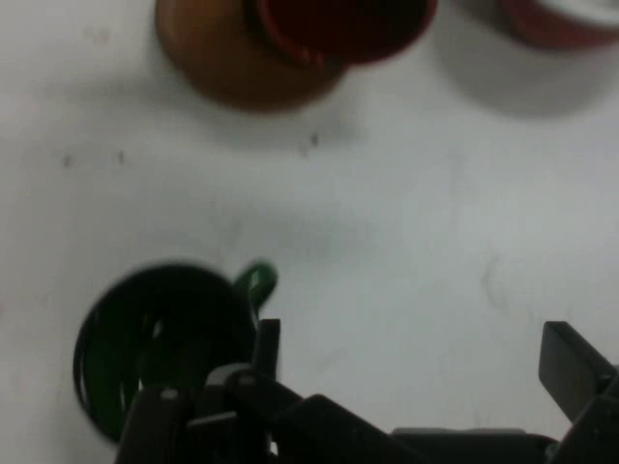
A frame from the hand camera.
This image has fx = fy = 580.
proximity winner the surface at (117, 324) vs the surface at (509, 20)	surface at (117, 324)
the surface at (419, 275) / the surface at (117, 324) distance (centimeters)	18.7
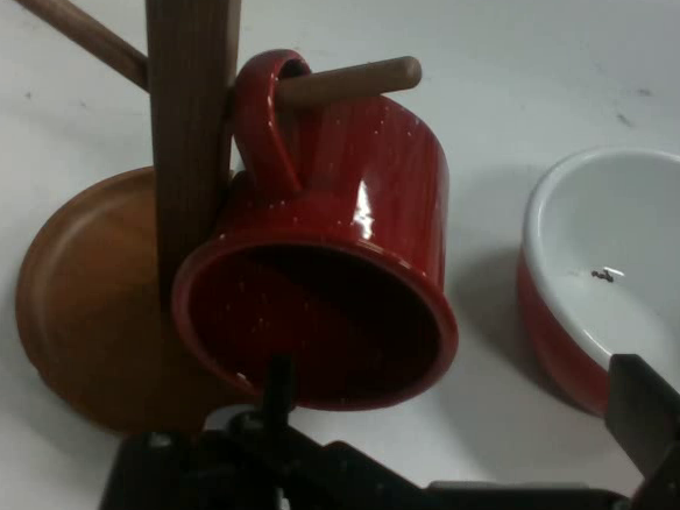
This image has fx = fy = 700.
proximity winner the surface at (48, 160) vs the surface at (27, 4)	surface at (27, 4)
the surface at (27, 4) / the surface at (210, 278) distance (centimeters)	11.5
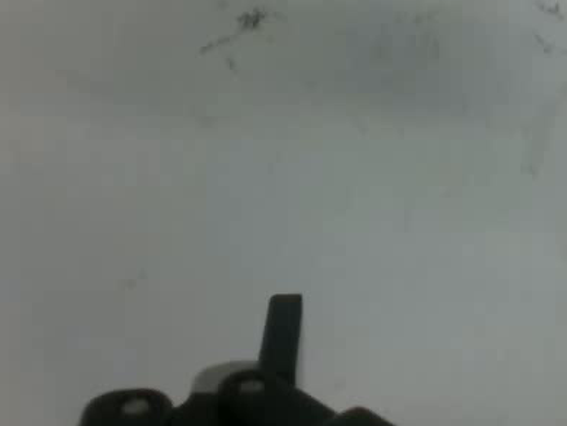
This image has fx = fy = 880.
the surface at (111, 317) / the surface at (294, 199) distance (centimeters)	8.9
